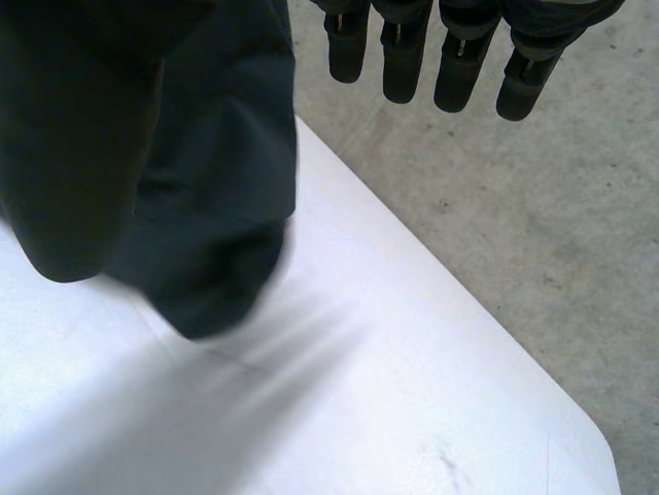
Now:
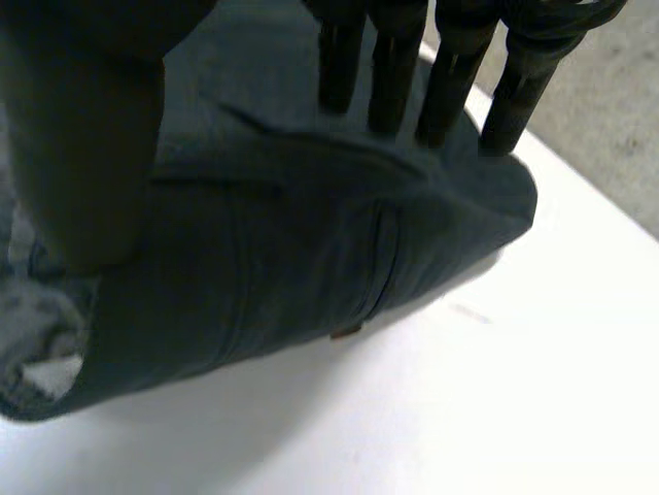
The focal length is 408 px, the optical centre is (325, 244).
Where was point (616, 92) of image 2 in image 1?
[430, 160]
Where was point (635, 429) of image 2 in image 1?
[370, 458]
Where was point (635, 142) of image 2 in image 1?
[446, 203]
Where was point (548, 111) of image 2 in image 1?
[381, 171]
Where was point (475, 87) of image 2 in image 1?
[322, 143]
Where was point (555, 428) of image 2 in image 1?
[281, 463]
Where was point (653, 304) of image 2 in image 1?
[435, 344]
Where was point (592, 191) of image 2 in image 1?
[414, 242]
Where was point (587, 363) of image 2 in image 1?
[342, 401]
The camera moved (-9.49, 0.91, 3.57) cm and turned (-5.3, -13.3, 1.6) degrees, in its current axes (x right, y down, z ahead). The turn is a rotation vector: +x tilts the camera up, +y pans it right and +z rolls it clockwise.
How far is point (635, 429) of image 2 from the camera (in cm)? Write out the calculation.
Same point in image 1: (370, 458)
Lens distortion: small
Corrected for the turn = (370, 458) rotated by (5.3, 13.3, -1.6) degrees = (472, 419)
Disparity in x = 472 - 635 = -163 px
Pixels from centre = 472 - 325 = 147 px
Depth = (focal length × move right - pixels from centre × move ahead) / disparity = (408 × (-9.49) - 147 × 3.57) / (-163) = (-3871.92 - 524.79) / (-163) = -4396.71 / (-163) = 27.0 cm
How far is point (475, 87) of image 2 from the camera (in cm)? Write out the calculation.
Same point in image 1: (322, 143)
Lens distortion: small
Corrected for the turn = (322, 143) rotated by (5.3, 13.3, -1.6) degrees = (416, 97)
Disparity in x = 416 - 475 = -59 px
Pixels from centre = 416 - 325 = 91 px
Depth = (focal length × move right - pixels from centre × move ahead) / disparity = (408 × (-9.49) - 91 × 3.57) / (-59) = (-3871.92 - 324.87) / (-59) = -4196.79 / (-59) = 71.1 cm
